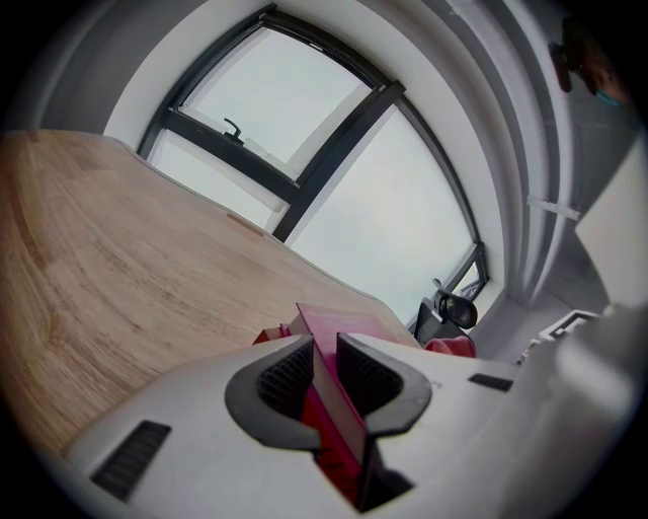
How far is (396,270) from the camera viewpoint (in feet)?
3.594

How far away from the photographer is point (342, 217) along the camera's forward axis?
0.872m

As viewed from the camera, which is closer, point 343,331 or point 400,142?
point 343,331

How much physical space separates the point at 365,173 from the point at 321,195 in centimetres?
29.1

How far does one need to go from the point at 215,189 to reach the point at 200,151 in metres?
0.213

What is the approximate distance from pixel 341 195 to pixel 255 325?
813 millimetres

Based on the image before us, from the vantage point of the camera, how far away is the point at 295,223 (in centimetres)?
73.5

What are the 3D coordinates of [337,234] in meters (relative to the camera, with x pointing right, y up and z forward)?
(0.079, 0.142, 0.906)

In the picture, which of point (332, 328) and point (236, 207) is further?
point (236, 207)

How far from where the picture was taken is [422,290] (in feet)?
4.106

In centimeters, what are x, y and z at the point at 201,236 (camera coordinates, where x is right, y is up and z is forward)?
(-21.3, 3.8, 22.4)

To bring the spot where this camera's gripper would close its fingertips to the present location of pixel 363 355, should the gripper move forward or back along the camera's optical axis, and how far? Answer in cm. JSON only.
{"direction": "back", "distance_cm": 3.6}

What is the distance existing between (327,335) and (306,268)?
0.311 metres

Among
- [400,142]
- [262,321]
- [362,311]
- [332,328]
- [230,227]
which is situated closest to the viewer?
[332,328]

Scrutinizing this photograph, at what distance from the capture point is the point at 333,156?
645 mm

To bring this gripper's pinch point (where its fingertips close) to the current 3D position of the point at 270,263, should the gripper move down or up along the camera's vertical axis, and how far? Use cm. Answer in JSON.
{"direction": "up", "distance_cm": 4.3}

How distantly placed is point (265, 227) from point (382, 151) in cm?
80.7

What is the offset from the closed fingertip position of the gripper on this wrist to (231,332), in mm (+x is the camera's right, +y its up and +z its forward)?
(-102, -22, 22)

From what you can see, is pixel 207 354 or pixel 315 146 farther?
pixel 315 146

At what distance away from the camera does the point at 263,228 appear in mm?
788

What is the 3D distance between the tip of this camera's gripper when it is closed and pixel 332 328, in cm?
2.4

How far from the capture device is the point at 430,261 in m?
1.147

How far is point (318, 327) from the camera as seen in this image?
0.398 feet

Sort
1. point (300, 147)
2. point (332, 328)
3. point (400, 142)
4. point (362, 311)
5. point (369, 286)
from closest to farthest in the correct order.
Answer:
point (332, 328)
point (362, 311)
point (300, 147)
point (400, 142)
point (369, 286)

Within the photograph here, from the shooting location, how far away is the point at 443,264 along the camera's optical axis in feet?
3.959

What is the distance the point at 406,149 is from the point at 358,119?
39.9 centimetres

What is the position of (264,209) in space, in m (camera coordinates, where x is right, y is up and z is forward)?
(-0.312, 0.257, 0.749)
